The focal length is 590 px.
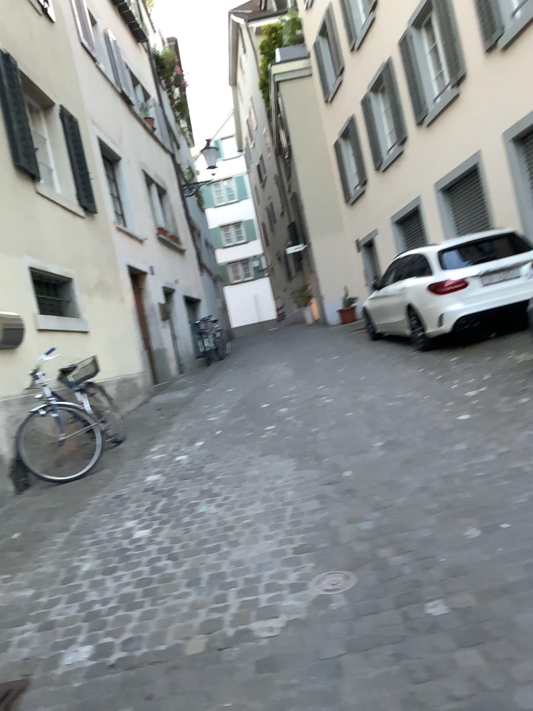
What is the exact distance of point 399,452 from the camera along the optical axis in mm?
3869

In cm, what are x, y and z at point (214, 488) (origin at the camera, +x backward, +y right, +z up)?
(-394, -34, -94)

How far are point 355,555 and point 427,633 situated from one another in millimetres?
649

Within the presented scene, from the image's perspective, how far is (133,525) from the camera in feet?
11.7

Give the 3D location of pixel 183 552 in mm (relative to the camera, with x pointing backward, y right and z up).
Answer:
(-3012, -416, -1041)

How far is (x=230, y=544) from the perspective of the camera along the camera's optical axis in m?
3.00

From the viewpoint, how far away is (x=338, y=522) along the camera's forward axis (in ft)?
9.86

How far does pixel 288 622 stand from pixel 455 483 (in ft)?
4.46

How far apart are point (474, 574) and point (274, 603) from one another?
2.56 ft

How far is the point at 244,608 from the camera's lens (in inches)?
93.3

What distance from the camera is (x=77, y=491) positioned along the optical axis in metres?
4.49

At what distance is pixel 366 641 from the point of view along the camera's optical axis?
2012 millimetres

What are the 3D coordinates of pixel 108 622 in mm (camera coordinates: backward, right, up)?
(-2502, -662, -1157)

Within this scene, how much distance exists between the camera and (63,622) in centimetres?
259

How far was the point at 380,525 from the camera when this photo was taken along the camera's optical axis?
113 inches
